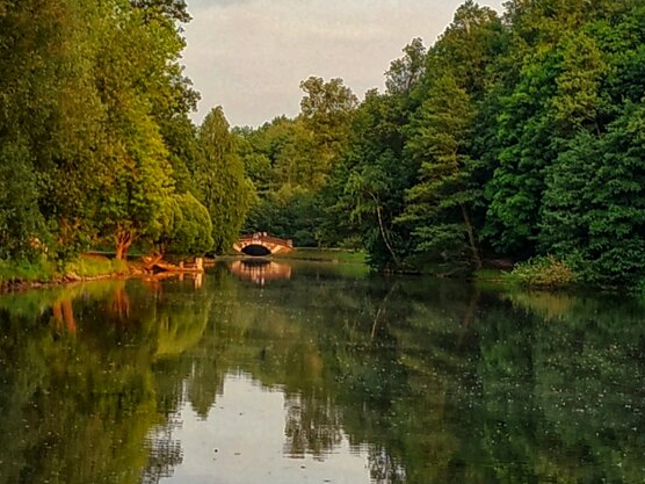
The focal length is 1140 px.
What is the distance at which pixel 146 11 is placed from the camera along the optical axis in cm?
5001

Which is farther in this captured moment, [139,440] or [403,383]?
[403,383]

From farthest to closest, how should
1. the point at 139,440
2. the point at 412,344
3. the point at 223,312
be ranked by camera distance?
the point at 223,312 > the point at 412,344 > the point at 139,440

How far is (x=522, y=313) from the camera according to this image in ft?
127

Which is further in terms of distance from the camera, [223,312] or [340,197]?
[340,197]

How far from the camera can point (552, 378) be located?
21.5 metres

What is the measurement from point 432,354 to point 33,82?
10.9 metres

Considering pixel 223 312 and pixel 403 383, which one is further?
pixel 223 312

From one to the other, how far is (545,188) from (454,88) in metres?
11.2

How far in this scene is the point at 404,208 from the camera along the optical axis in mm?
73158

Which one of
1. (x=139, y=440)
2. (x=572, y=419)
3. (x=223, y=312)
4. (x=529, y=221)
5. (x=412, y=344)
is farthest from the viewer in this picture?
(x=529, y=221)

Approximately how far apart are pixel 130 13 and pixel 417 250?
31.9 meters

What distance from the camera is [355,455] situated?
14165 mm

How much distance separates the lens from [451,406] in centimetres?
1775

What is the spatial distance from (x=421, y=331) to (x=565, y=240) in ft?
101

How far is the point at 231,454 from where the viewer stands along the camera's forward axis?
13.9m

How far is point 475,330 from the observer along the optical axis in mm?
31590

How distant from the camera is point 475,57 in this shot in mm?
75638

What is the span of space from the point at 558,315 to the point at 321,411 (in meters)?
22.7

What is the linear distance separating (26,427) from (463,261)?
56772 millimetres

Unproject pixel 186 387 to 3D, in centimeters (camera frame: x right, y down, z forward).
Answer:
(-227, 241, 1888)

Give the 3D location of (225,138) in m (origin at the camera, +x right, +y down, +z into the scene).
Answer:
(-6.73, -7.16, 78.86)

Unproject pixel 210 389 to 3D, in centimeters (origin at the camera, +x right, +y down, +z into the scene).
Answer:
(-186, 245, 1886)
